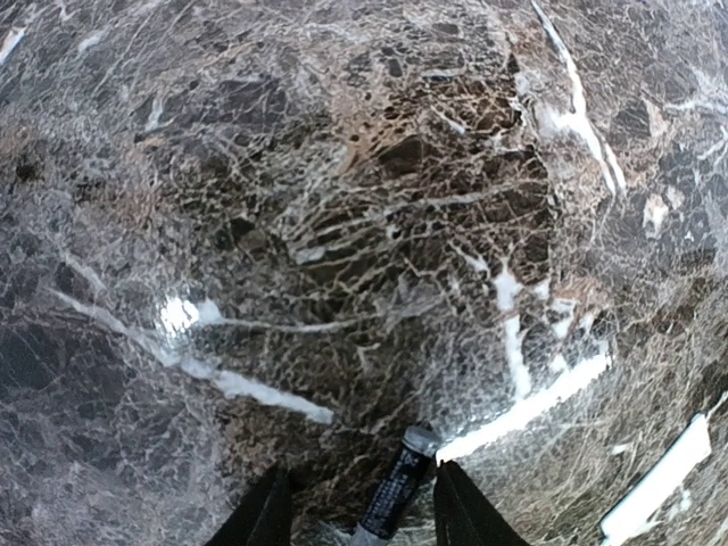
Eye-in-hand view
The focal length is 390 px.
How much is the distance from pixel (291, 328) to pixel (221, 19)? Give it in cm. The distance is about 8.9 cm.
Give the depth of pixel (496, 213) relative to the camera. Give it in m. About 0.100 m from the camera.
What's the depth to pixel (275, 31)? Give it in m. 0.093 m or so.
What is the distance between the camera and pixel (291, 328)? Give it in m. 0.095 m, roughly.
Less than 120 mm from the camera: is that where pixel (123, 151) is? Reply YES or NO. YES
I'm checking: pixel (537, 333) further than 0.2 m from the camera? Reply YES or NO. NO
